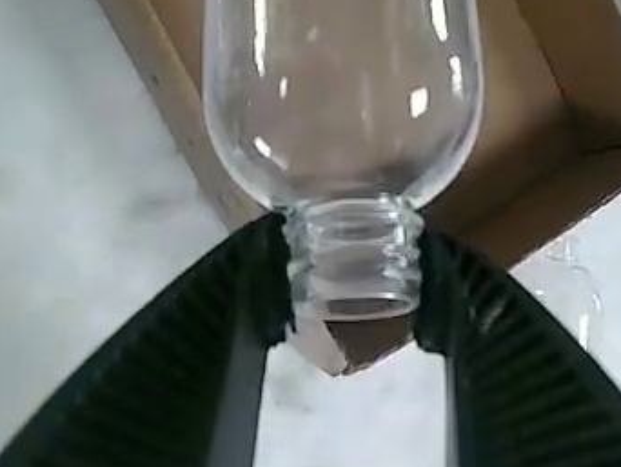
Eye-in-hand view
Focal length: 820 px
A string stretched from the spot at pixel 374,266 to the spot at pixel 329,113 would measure 0.029 meters.
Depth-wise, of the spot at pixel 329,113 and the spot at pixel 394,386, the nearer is the spot at pixel 329,113.
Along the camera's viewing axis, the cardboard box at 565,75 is 0.316 meters out.
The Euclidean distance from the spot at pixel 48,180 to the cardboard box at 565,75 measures 0.196 meters.
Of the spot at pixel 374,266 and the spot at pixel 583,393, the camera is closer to the spot at pixel 583,393.
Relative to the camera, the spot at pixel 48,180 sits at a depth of 0.277 meters.
